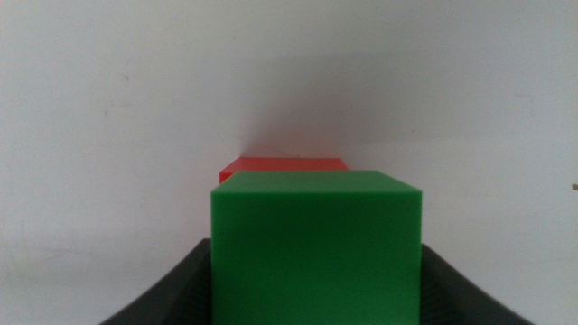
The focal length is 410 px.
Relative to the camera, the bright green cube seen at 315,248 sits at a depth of 4 inches.
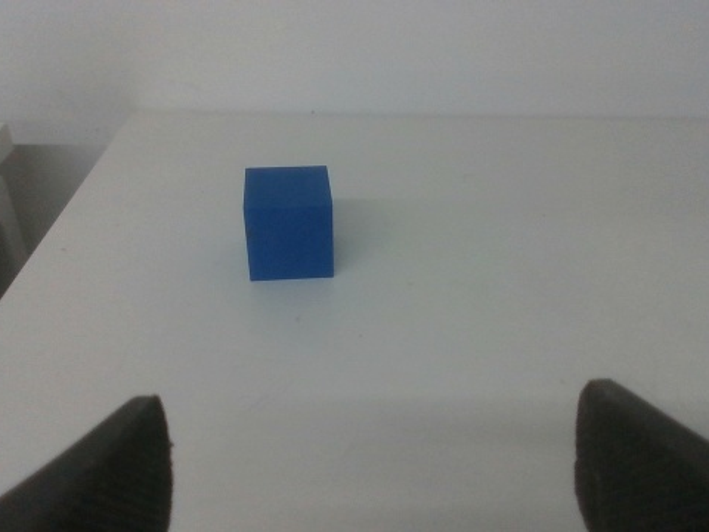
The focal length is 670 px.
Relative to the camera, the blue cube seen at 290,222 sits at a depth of 15 inches.
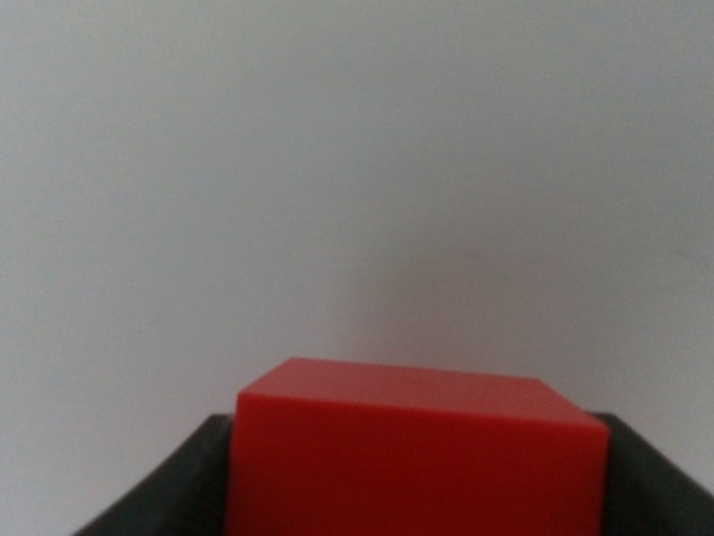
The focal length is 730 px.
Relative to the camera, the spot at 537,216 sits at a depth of 7 inches.
